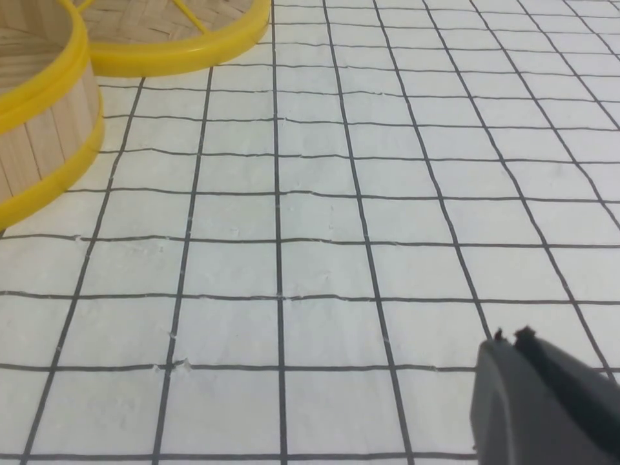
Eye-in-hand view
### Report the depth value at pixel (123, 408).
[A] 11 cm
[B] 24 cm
[B]

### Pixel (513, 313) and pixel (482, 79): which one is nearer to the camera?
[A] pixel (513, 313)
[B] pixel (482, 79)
[A]

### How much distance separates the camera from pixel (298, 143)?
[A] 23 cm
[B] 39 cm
[B]

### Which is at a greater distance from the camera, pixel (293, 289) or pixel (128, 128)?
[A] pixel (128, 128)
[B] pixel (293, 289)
[A]

